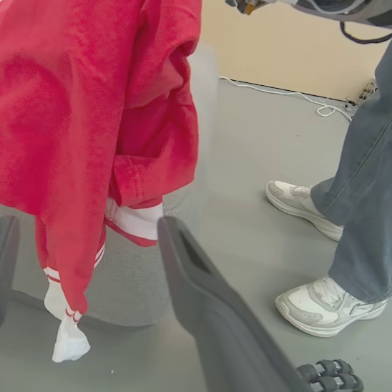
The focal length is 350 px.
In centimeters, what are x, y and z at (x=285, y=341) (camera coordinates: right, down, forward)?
(16.4, 27.7, 75.0)

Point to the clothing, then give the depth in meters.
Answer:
(80, 86), 0.205 meters

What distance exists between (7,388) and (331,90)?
1757mm

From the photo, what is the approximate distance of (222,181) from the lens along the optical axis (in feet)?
3.744

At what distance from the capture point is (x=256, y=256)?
925mm

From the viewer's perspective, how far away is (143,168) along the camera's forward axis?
25.6 centimetres

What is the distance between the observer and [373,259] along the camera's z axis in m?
0.750

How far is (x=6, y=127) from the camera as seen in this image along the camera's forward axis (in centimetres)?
22.4

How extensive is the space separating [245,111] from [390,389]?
43.32 inches

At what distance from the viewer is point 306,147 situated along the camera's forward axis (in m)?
1.438

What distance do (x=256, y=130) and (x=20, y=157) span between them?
1294 millimetres

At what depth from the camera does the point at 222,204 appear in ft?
3.442

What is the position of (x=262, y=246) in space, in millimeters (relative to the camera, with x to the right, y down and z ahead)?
(157, 126, 956)

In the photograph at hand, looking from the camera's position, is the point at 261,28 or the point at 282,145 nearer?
the point at 282,145

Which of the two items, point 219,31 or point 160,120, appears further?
point 219,31

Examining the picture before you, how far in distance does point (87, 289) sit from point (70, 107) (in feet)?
1.193

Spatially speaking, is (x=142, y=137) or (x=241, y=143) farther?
(x=241, y=143)

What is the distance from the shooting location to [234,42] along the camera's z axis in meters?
1.655
